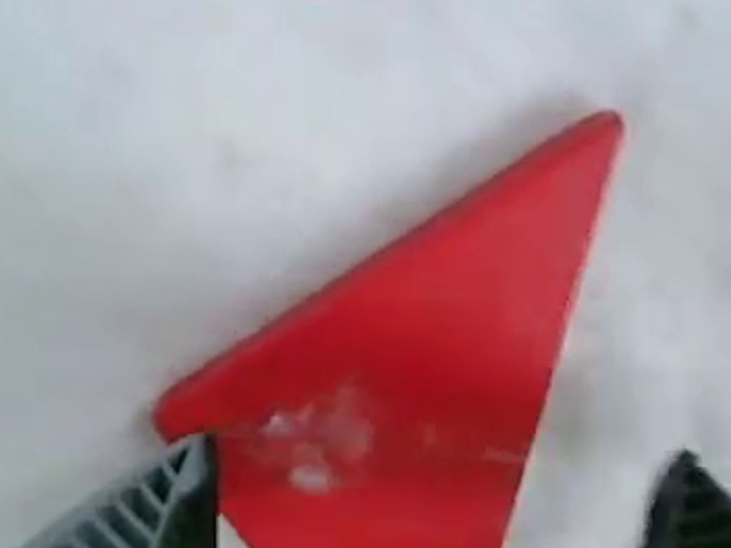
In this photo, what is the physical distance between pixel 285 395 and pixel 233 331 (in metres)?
0.01

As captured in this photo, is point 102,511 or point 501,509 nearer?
point 102,511

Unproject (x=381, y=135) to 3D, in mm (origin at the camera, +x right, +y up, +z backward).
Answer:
(2, 17, -118)

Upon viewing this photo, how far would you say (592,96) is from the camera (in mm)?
119

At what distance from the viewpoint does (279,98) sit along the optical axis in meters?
0.12

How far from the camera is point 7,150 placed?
0.12 m

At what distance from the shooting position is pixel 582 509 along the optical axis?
5.32 inches

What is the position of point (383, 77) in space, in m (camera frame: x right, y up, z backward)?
(0.002, 0.024, -0.117)

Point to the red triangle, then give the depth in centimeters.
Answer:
(405, 426), 12.1 centimeters

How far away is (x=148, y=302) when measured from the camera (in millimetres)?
122

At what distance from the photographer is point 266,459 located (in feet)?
0.40

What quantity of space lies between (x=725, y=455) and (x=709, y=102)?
0.05 metres

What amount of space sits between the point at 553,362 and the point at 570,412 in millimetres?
14

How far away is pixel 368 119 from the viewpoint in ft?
0.39

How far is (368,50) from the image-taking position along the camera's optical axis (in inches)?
4.55
